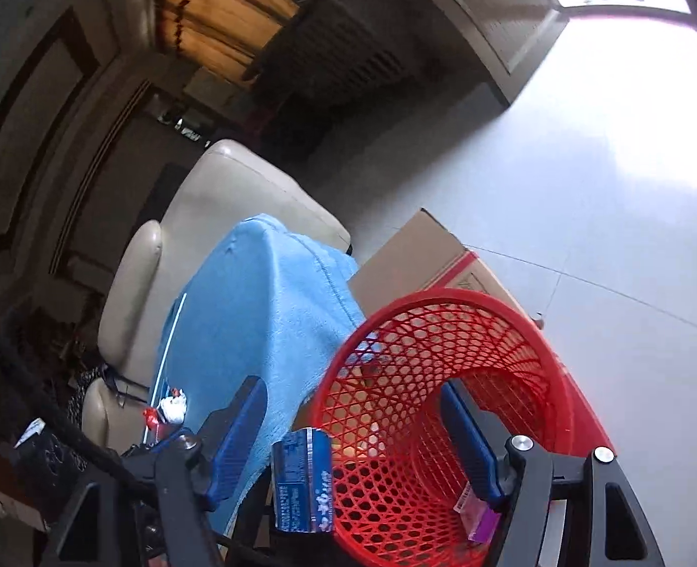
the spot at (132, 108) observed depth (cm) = 322.8
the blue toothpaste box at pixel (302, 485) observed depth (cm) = 20.9
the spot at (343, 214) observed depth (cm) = 166.6
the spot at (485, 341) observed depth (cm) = 26.6
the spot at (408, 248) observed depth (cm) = 48.7
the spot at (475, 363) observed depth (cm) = 31.8
